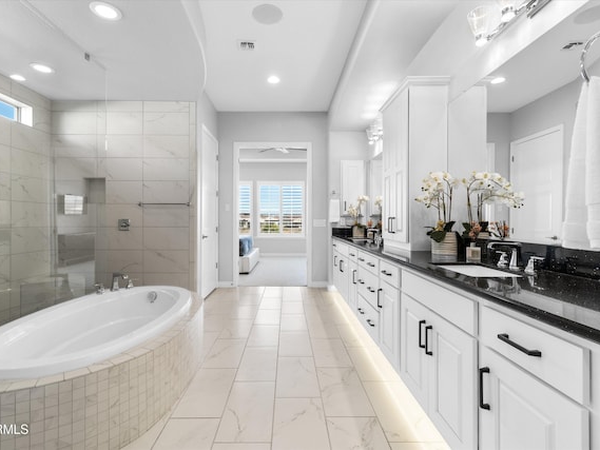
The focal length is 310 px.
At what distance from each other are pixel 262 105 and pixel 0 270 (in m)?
3.69

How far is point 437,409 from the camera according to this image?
1410 millimetres

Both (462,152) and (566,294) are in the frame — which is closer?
(566,294)

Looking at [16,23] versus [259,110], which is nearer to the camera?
[16,23]

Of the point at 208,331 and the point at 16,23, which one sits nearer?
the point at 16,23

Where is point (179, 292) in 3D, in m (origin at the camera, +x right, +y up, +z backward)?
(-1.03, -0.58, -2.64)

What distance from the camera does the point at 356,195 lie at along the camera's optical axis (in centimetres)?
465

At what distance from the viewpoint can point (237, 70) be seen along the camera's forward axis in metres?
3.61

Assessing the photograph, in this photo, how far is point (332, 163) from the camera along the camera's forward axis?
475 centimetres

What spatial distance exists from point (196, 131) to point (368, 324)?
2935 mm

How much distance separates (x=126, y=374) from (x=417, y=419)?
153 centimetres

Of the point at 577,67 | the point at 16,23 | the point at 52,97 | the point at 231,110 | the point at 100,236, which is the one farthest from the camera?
the point at 231,110

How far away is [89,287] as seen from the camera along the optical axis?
2811 mm

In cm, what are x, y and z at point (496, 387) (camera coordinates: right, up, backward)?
(65, -54, -106)

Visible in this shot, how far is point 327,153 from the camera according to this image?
490cm

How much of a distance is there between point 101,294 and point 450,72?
3.32 m

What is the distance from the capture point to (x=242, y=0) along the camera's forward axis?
249 centimetres

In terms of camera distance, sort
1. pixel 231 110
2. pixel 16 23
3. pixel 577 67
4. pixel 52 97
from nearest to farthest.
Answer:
1. pixel 577 67
2. pixel 16 23
3. pixel 52 97
4. pixel 231 110

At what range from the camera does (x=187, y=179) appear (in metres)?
3.76

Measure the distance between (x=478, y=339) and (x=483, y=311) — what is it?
0.11 meters

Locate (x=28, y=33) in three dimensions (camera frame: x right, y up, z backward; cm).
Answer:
(-185, 131, -207)

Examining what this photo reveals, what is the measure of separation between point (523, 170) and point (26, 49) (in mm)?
3297

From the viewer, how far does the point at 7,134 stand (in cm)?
205
